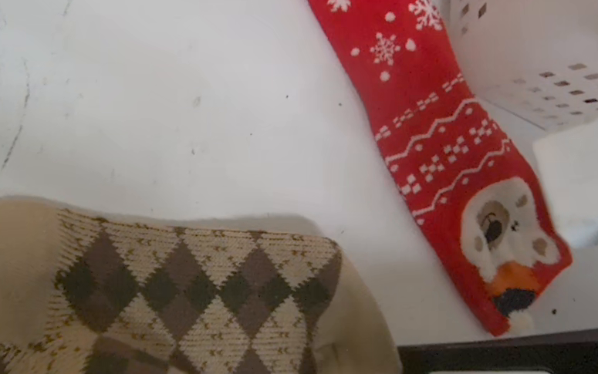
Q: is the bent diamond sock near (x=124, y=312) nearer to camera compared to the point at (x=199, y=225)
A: yep
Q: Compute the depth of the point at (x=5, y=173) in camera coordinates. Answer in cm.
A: 16.4
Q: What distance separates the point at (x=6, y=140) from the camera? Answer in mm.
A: 167
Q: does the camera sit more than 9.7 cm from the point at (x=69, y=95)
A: yep
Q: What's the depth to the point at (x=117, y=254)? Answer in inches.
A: 6.9
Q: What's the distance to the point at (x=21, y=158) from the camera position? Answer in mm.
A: 168
